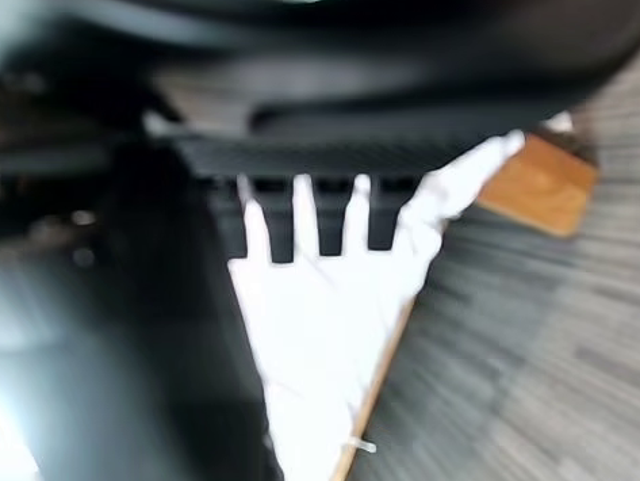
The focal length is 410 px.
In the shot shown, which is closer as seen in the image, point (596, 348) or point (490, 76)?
point (490, 76)

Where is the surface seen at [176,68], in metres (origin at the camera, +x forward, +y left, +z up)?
(0.052, 0.018, 0.021)

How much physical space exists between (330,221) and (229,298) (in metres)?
0.083

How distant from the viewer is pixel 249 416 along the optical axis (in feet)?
0.254

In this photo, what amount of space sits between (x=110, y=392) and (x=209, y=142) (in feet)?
0.140

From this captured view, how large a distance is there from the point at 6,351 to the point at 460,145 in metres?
0.077

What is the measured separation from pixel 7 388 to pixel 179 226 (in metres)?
0.035

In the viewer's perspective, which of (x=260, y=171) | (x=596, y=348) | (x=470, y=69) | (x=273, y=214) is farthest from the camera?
(x=596, y=348)

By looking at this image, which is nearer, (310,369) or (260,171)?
(260,171)

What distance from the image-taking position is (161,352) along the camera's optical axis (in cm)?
6.5

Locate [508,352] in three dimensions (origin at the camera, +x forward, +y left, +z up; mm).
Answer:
(847, -399, -239)

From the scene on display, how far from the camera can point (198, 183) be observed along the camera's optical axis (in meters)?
0.072

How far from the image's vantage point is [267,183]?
13.9 cm

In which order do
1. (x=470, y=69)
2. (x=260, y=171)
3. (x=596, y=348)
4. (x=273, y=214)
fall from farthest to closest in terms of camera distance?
(x=596, y=348) > (x=273, y=214) > (x=260, y=171) > (x=470, y=69)

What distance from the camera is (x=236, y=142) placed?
0.068m

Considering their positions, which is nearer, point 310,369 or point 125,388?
point 125,388

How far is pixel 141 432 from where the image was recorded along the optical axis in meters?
0.066

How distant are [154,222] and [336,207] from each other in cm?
8.8

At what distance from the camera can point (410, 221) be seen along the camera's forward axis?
2.563ft

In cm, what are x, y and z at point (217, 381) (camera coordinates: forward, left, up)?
(7.2, 1.8, -2.5)

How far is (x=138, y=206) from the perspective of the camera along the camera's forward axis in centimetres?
6.4

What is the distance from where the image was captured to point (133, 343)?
63 mm

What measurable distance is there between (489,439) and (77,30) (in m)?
0.959
